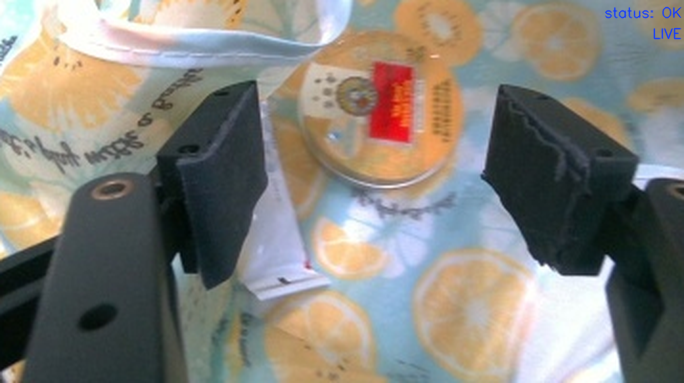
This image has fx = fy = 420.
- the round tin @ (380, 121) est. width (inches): 2.8
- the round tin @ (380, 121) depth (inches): 6.8
